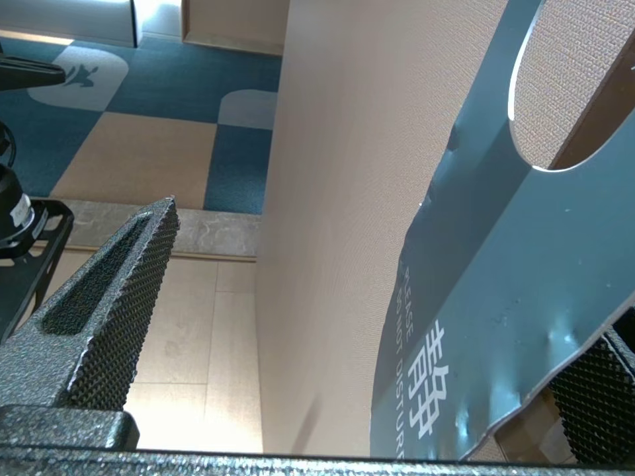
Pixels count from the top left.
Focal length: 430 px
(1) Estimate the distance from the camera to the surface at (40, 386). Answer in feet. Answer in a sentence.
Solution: The surface at (40, 386) has a depth from the camera of 0.2 feet.
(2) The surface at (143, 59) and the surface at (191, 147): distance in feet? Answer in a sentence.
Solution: The straight-line distance between the surface at (143, 59) and the surface at (191, 147) is 4.3 feet.
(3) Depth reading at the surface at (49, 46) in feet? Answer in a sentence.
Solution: The z-distance from the camera to the surface at (49, 46) is 9.5 feet.
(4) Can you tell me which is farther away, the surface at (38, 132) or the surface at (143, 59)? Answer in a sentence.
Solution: Between the surface at (38, 132) and the surface at (143, 59), the more distant from the lens is the surface at (143, 59).
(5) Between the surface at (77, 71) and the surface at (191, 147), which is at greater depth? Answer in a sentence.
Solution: Of the two, the surface at (77, 71) and the surface at (191, 147), the farther is the surface at (77, 71).
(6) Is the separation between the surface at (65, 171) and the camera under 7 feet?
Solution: yep
